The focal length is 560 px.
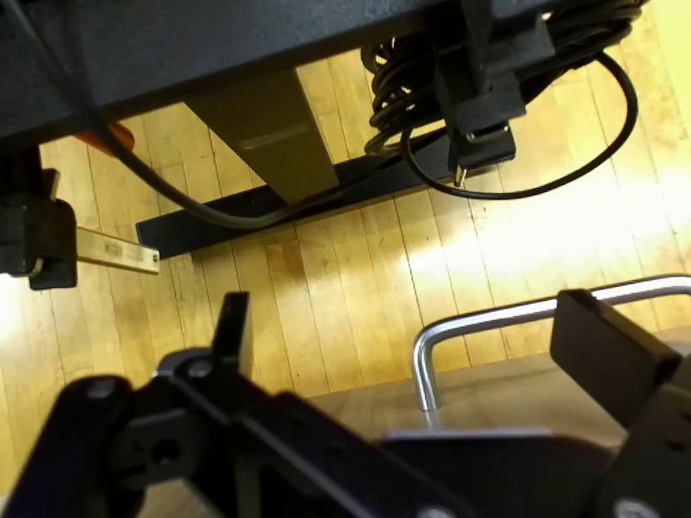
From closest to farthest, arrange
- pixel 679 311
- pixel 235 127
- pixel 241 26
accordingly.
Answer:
pixel 241 26, pixel 235 127, pixel 679 311

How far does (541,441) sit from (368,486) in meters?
0.035

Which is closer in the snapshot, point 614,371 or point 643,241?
point 614,371

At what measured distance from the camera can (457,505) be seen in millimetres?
73

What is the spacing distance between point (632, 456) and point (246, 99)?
13.92 inches

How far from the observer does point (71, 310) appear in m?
0.975

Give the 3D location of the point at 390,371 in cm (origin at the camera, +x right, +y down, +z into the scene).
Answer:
(7.1, 18.3, 93.2)

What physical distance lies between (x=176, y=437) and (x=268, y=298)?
857mm

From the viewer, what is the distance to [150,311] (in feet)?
3.168

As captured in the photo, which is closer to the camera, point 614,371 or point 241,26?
point 614,371

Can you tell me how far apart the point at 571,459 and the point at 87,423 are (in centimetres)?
7.9

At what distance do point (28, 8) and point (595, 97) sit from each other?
0.937 m

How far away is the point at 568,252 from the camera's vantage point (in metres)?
0.928

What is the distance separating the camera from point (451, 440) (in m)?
0.096

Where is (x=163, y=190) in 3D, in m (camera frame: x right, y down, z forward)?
(-0.069, -0.026, 0.206)

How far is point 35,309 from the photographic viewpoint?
97.9 cm

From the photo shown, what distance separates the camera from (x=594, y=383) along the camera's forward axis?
5.79 inches

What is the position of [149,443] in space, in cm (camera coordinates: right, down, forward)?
(-3.6, 3.4, 10.2)

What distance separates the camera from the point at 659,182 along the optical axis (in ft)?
3.037

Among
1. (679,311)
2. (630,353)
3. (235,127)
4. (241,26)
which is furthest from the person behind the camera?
(679,311)

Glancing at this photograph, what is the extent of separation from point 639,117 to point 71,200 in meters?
0.985

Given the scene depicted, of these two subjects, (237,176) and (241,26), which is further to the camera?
(237,176)

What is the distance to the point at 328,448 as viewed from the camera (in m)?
0.084
